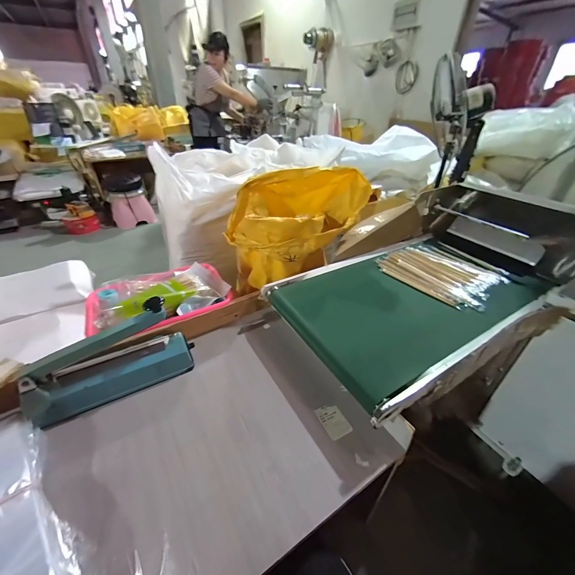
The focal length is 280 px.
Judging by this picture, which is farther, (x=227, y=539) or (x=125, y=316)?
(x=125, y=316)

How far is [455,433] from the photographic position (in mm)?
946

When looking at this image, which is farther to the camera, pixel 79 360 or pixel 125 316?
pixel 125 316

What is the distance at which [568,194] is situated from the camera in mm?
1139

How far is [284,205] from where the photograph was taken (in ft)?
3.446

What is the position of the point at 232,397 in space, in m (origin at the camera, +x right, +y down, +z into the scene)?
(-0.118, 0.236, 0.592)

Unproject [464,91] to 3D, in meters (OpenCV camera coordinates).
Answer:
(0.740, -0.823, 1.162)

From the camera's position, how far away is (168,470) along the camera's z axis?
1.575ft

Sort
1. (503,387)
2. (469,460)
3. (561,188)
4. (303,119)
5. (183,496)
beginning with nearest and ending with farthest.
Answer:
(183,496) → (503,387) → (469,460) → (561,188) → (303,119)

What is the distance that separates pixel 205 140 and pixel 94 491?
2.720m

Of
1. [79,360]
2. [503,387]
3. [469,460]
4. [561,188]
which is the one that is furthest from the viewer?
[561,188]

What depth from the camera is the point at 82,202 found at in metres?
2.294

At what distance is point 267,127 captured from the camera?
2497mm

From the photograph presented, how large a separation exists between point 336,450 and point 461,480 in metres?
0.717

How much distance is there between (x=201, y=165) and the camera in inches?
44.13

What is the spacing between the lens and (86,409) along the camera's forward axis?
547mm

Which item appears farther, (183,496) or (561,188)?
(561,188)

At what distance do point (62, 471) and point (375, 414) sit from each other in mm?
542

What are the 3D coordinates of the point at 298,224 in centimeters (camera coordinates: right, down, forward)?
(2.9, -17.0, 74.6)

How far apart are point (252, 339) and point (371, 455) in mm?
375

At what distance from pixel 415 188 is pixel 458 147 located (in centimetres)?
53.4

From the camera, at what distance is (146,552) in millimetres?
362

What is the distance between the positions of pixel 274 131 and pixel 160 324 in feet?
7.731
